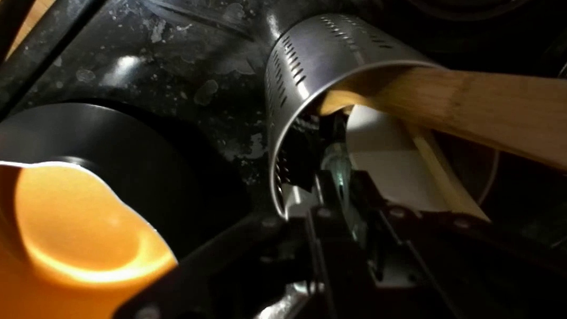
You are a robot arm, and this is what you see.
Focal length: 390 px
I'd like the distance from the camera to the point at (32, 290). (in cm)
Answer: 39.0 centimetres
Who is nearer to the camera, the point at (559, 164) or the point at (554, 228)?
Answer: The point at (559, 164)
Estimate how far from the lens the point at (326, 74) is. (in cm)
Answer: 18.7 centimetres
